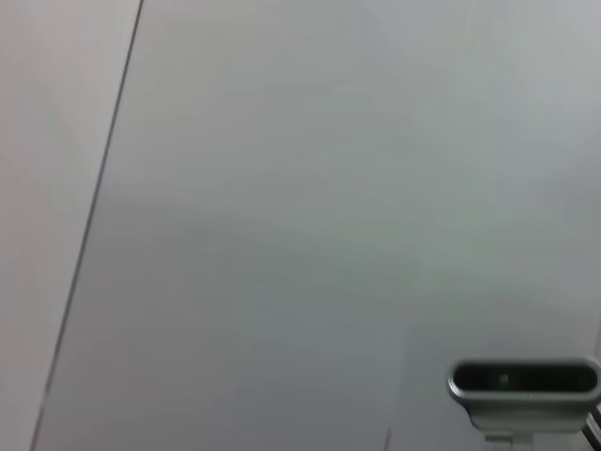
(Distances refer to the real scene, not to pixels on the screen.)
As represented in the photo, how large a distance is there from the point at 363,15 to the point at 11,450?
0.595 metres

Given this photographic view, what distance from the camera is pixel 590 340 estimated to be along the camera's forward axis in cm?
87.5

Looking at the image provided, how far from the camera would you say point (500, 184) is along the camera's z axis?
903 millimetres

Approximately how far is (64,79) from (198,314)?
273mm

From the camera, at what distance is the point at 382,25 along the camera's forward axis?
0.853 m

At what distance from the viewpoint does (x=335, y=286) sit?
0.823 metres

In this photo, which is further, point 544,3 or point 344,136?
point 544,3

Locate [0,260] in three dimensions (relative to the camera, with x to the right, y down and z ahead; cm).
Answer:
(-27.7, 3.3, 72.5)

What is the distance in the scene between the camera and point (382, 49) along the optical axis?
2.789 ft

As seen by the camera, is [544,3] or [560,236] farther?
[544,3]

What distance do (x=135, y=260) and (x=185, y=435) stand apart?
7.71 inches

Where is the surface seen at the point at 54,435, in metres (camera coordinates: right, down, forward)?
(-0.261, 0.224, 0.823)

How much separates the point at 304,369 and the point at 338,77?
321 mm

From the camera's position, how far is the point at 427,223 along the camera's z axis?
82.6 cm

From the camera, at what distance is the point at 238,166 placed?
84.7 centimetres

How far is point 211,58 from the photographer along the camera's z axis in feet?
2.831

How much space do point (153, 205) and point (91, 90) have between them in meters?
0.135

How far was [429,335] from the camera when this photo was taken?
81.4 centimetres

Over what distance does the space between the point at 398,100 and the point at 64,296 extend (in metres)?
0.423

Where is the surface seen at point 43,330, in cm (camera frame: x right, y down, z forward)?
(-27.1, 11.2, 82.0)

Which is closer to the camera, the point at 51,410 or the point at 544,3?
the point at 51,410
